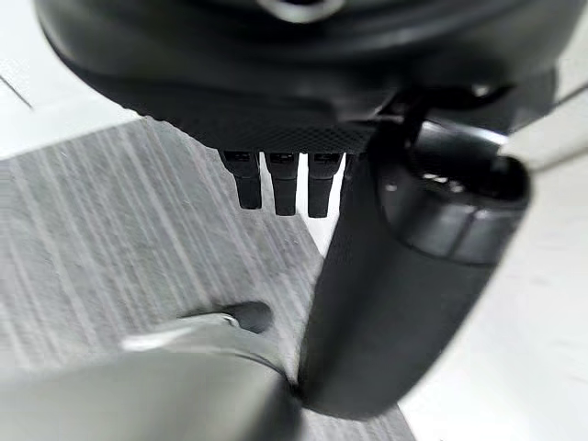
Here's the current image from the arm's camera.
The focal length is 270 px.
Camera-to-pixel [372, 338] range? 4.8 cm.
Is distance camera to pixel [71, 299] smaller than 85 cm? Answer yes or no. Yes.
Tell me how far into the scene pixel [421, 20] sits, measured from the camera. 3.7 cm.
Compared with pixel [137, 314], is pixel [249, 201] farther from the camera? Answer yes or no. No.
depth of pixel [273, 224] 61.0 cm.
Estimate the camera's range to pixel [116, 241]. 53.9 cm.
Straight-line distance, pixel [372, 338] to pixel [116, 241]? 62.6 cm.
